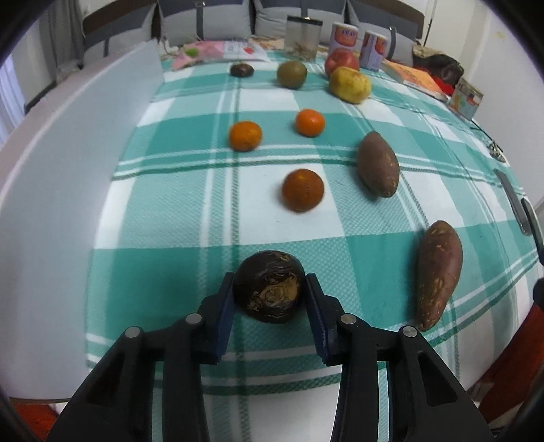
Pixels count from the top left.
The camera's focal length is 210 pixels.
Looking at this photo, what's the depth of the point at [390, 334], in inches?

2.6 in

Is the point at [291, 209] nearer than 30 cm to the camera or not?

Yes

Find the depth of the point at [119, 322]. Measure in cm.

10.6 cm

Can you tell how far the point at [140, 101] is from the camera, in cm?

21.8 cm

